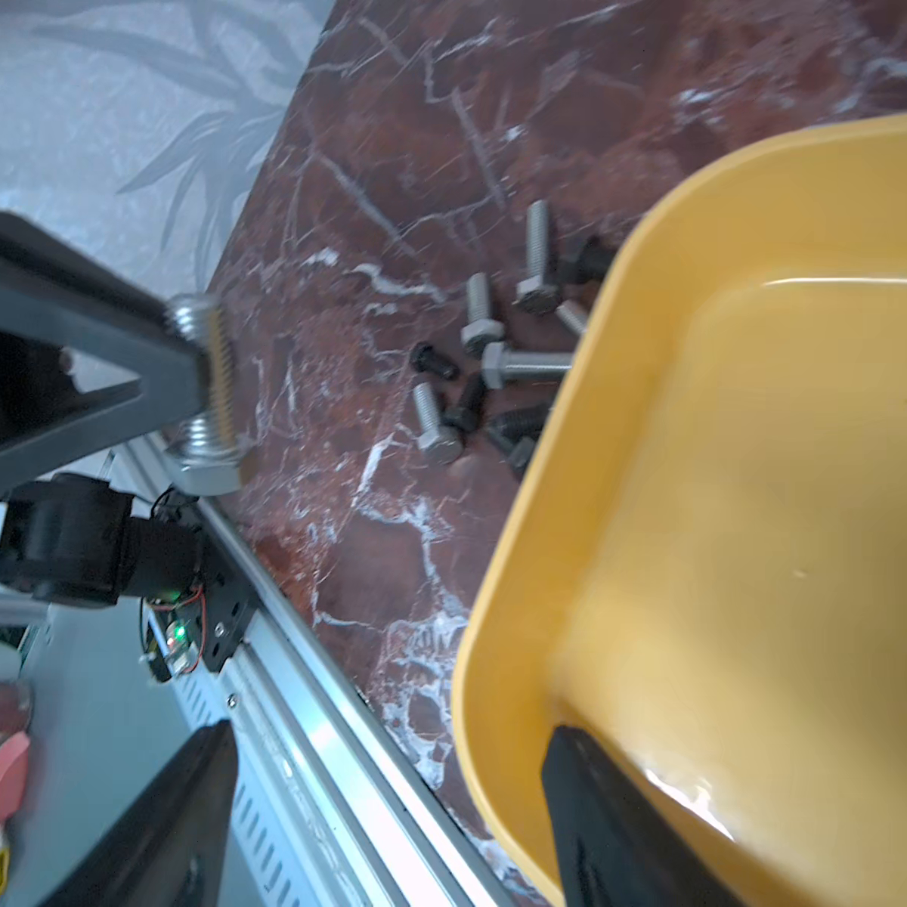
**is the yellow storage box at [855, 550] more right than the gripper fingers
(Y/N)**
Y

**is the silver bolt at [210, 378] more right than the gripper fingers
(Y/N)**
N

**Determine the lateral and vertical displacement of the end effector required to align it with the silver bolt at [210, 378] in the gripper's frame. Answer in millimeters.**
left by 46 and up by 46

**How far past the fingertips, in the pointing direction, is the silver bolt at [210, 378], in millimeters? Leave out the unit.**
64

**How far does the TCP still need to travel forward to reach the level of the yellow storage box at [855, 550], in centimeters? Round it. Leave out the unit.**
8

